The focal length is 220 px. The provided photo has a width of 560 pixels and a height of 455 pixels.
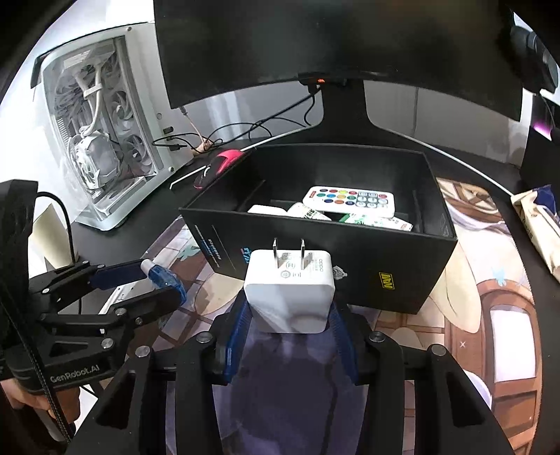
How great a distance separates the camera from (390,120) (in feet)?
1.223

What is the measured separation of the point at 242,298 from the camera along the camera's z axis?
0.109 m

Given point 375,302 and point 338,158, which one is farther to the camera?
point 338,158

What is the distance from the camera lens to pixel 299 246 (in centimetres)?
12.2

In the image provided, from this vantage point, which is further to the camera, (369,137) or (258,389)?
(369,137)

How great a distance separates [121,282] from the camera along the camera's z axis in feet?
0.472

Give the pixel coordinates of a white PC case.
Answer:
(101,147)

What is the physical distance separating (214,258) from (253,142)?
415mm

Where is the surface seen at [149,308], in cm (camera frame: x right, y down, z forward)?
(-8.7, 4.0, 10.8)

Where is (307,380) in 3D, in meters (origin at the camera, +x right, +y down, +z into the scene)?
(0.011, 0.084, 0.112)

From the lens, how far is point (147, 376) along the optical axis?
52 mm

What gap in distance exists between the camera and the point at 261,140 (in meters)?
0.489

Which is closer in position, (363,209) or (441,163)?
(363,209)

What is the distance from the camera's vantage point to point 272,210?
192 millimetres

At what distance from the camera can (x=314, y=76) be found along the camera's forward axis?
0.224m

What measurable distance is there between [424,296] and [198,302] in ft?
0.564

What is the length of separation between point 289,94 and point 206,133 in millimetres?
315

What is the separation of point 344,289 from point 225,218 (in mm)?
88
